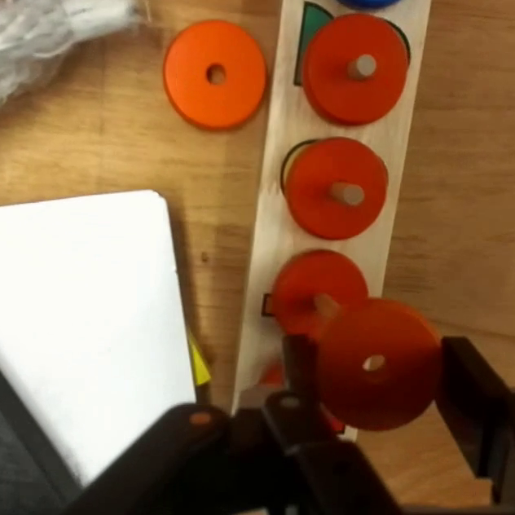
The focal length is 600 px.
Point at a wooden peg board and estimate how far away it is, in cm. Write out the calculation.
Location: (297, 127)
Edges: (258, 192), (395, 210)
Size in the image = sqrt((395 - 258)^2 + (210 - 192)^2) = 138 px
Real size ≈ 5.3 cm
Depth = focal length * real size / size in the image = 600 * 5.3 / 138 = 23.0 cm
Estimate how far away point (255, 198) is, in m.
0.231
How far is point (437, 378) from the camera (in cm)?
16.6
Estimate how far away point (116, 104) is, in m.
0.216
